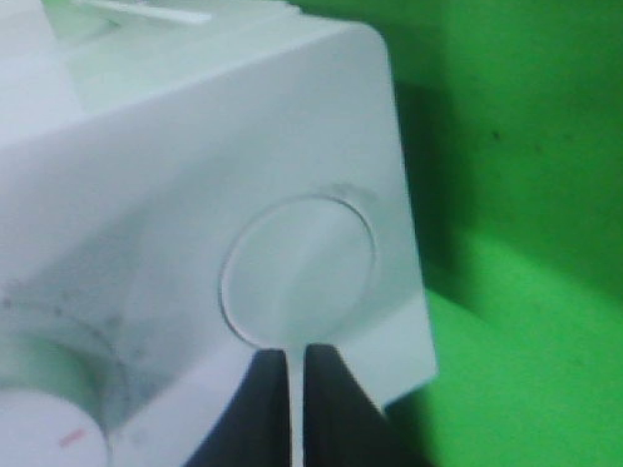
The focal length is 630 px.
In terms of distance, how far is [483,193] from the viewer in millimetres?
134

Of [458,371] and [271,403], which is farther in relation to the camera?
[458,371]

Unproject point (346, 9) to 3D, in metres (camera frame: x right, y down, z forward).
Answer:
(0.008, -0.054, 0.153)

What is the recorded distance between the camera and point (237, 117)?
0.104m

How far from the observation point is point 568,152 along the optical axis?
4.31 inches

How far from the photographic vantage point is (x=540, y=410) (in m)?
0.145

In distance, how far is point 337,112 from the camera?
0.111m

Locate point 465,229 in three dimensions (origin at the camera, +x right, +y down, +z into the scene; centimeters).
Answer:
(3.5, -0.1, 14.5)

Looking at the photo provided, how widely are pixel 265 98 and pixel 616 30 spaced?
2.08 inches

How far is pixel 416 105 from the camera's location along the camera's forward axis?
14.2 centimetres

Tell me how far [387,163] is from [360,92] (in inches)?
0.60

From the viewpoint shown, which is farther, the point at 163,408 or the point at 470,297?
the point at 470,297

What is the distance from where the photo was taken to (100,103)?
10.3 cm

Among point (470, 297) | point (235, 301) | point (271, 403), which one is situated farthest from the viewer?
point (470, 297)

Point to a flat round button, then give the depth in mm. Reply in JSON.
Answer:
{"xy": [300, 267], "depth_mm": 119}

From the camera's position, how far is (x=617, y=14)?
3.59 inches

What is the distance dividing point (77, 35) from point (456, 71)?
0.380 ft

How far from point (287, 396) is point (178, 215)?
1.37 inches
